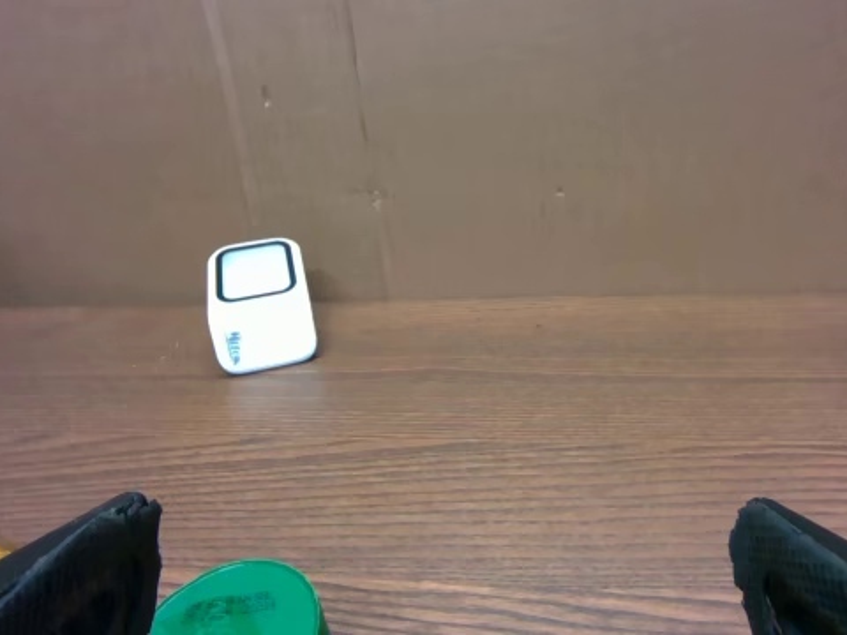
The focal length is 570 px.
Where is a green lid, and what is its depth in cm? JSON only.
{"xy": [251, 598], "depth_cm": 20.7}
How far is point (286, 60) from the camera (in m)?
0.560
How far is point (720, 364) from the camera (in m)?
0.482
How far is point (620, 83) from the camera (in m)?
0.527
